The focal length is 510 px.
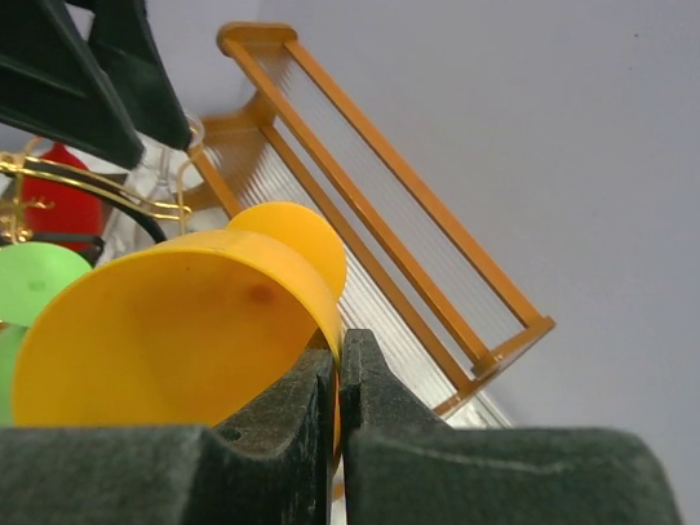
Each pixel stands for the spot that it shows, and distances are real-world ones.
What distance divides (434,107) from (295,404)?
66.9 cm

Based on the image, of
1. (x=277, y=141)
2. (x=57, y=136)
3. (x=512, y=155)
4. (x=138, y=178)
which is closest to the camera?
(x=57, y=136)

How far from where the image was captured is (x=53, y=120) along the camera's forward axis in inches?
9.24

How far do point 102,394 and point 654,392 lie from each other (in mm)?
633

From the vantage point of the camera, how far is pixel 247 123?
73.0cm

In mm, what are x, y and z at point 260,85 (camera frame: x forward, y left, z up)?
(569, 99, 195)

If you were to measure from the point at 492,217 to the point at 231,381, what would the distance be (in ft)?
1.860

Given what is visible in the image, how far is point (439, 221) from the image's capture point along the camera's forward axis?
52.8 centimetres

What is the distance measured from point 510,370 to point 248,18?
0.735 m

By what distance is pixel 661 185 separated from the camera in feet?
1.708

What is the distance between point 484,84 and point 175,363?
57.7 cm

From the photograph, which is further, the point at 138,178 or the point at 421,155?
the point at 138,178

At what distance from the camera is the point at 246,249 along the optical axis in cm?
13.5

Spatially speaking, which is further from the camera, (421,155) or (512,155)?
(421,155)

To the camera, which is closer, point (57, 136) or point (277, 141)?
point (57, 136)

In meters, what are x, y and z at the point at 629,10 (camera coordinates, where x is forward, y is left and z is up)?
(0.496, -0.278, 0.250)

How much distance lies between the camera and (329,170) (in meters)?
0.517

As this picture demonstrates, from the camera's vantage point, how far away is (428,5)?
66.2cm

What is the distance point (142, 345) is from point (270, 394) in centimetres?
8.6

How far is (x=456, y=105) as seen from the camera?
0.676 m

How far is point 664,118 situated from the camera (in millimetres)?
501

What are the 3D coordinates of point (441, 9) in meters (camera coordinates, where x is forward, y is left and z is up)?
(0.651, -0.117, 0.324)

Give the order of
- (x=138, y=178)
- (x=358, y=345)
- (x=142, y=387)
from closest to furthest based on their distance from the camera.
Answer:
1. (x=358, y=345)
2. (x=142, y=387)
3. (x=138, y=178)
